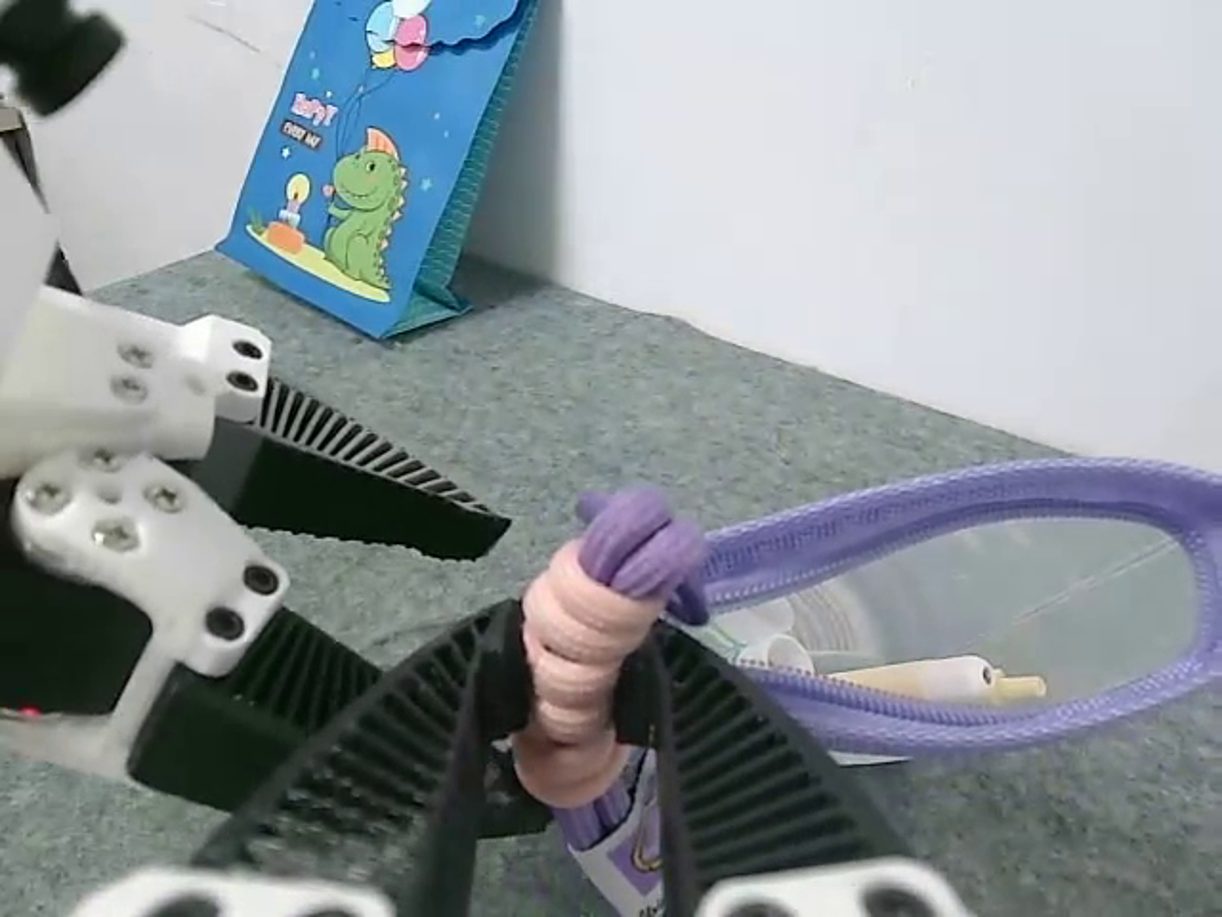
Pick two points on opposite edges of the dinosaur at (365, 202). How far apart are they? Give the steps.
True size ≈ 10.0 cm
Edge pixels: (353, 278), (378, 131)
Size in pixels = √((378 − 353)² + (278 − 131)²) = 149 px
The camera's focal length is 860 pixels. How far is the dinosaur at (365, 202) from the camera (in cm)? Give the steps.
Distance = focal length × true size / size in pixels = 860 × 10.0 / 149 = 57.7 cm
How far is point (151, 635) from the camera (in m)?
0.123
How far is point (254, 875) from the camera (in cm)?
7.4
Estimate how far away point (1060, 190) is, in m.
0.443
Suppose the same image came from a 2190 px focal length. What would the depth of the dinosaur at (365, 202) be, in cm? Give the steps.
Distance = focal length × true size / size in pixels = 2190 × 10.0 / 149 = 147.0 cm
